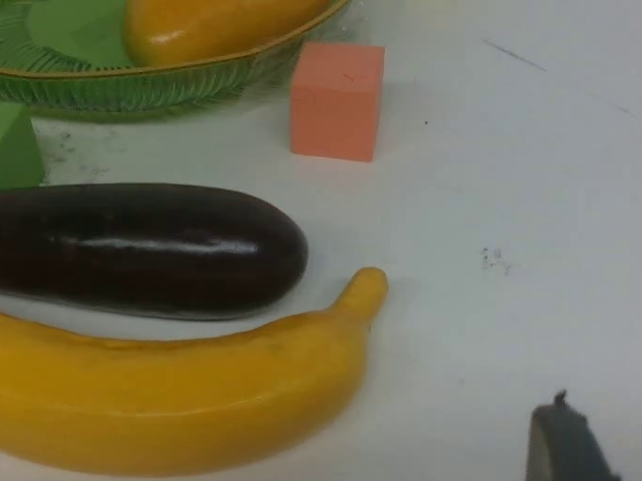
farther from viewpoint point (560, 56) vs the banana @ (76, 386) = point (560, 56)
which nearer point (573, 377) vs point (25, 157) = point (573, 377)
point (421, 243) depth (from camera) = 32 cm
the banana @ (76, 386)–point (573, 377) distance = 16 cm
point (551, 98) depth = 40 cm
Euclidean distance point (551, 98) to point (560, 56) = 4 cm
